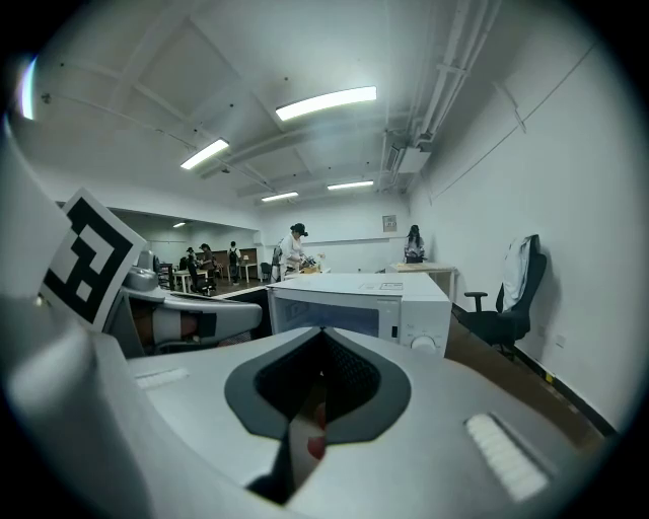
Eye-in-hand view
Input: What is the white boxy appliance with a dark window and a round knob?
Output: A microwave
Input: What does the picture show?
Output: A wide-angle view from a gripper facing a white microwave in a large white room with people working in the background.
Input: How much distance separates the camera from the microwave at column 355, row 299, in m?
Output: About 0.29 m
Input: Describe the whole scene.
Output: A fisheye view shows a large white room with bright ceiling lights, with a pale gripper body filling the foreground. A white microwave sits just ahead, and a dark office chair with a light cloth over it stands by the right wall. Several people are farther back near tables, and a black-and-white square marker is at the left.
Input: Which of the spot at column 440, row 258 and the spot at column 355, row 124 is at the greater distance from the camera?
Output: The spot at column 440, row 258
